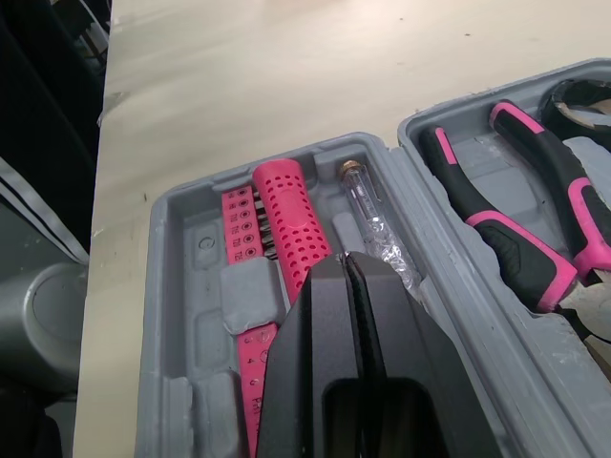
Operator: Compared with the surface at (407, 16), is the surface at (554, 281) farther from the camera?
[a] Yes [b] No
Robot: b
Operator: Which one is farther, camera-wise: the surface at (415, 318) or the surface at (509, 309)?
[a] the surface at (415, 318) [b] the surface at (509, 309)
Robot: b
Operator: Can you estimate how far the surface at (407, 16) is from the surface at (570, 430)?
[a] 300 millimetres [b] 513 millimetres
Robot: a
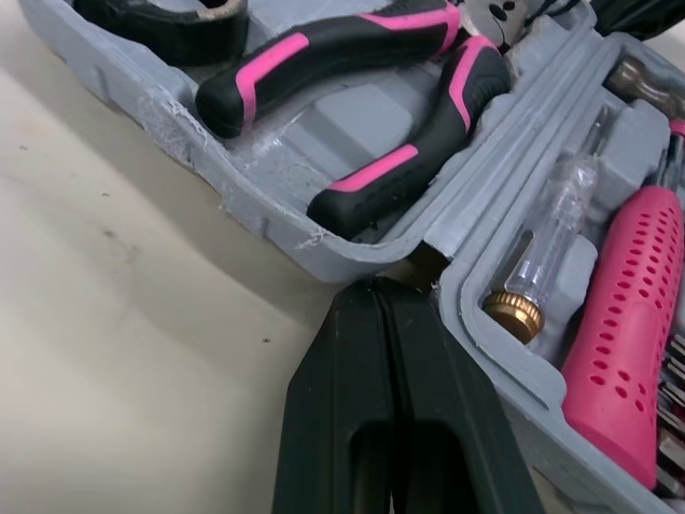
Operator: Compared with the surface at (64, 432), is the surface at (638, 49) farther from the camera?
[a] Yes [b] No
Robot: a
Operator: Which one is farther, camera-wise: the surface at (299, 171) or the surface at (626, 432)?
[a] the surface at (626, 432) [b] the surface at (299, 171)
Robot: b
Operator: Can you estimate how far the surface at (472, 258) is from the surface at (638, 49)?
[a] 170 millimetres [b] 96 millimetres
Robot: a
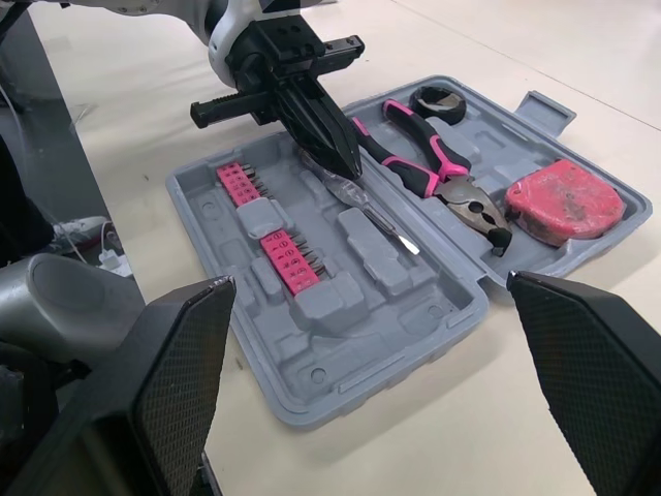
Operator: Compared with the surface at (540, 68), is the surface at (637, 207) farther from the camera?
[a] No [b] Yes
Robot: a
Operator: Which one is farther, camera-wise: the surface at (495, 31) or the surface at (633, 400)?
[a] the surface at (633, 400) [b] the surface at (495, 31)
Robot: b
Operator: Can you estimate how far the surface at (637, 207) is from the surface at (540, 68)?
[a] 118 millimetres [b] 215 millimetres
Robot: b
